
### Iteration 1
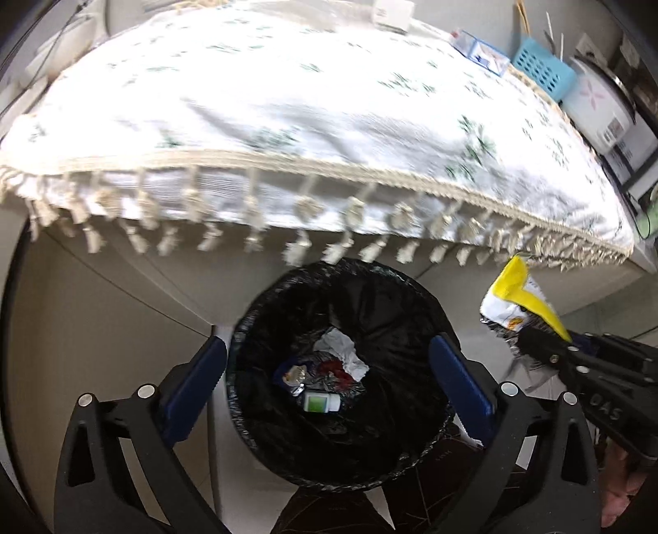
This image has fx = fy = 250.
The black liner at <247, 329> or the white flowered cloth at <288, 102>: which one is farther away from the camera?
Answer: black liner

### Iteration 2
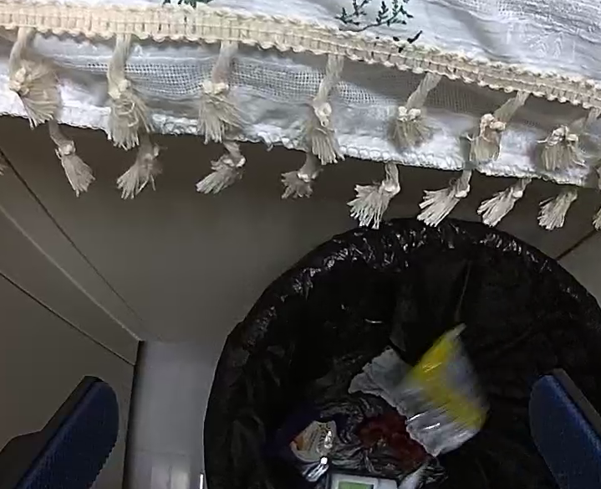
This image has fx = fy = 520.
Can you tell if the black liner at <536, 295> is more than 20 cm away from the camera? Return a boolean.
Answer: True
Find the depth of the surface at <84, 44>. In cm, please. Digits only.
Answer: 13.3
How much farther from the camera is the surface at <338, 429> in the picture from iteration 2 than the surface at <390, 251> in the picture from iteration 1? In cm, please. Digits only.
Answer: 19.2
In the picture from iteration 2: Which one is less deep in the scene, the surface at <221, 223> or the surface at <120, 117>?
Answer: surface at <120, 117>
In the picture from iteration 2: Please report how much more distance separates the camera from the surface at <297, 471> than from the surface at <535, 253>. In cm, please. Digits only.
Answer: 14.9
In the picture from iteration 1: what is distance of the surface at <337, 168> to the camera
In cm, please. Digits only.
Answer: 11.9
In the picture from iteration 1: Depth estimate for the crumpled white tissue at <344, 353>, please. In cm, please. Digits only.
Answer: 49.7
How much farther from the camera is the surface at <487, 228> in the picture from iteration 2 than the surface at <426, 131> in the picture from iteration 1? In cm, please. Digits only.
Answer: 21.1
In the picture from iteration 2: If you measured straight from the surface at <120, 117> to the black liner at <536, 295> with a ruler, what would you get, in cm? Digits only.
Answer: 29.7
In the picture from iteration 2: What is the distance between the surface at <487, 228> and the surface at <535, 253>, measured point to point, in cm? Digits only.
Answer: 3.8
